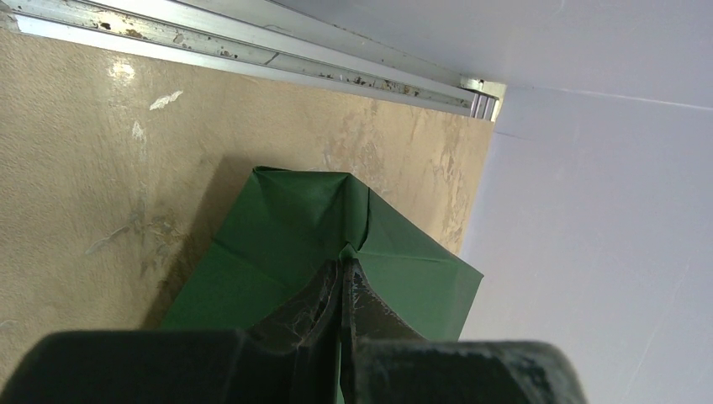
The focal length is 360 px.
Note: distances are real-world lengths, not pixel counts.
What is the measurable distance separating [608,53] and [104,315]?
0.34 m

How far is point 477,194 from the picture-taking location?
519 mm

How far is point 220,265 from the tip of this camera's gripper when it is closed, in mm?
74

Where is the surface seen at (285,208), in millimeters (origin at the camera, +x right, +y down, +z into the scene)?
(-39, 1, 185)

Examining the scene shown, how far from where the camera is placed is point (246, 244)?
184 mm

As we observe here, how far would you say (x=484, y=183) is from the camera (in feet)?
1.68

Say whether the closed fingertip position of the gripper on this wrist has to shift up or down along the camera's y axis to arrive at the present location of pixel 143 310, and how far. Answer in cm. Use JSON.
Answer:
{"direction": "down", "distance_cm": 2.6}

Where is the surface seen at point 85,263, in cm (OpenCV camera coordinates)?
(-11.3, 2.3, 14.6)

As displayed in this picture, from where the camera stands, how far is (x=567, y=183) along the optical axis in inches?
17.78

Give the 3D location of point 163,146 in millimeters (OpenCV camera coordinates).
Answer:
(-86, -26, 156)

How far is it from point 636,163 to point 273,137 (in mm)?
417

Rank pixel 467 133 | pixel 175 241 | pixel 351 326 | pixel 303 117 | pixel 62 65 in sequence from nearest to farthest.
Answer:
pixel 351 326 < pixel 62 65 < pixel 175 241 < pixel 303 117 < pixel 467 133

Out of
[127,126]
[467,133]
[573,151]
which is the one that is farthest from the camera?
[573,151]

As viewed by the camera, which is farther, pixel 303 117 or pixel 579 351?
pixel 579 351

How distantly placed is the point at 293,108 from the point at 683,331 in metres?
0.48

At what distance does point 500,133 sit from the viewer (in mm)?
494

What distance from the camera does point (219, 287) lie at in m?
0.18

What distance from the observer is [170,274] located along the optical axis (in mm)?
177

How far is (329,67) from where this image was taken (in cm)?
25.0

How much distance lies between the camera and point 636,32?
19.8cm

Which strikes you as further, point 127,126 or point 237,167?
point 237,167

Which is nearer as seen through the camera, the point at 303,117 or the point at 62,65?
the point at 62,65

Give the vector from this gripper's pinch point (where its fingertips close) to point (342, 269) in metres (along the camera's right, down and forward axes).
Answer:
(0.000, -0.001, -0.019)

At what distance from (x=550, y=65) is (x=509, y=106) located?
16.9 cm

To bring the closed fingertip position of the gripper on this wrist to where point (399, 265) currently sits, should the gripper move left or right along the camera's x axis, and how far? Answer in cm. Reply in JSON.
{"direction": "right", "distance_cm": 2.6}

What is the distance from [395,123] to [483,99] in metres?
0.23

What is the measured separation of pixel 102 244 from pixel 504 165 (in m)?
0.47
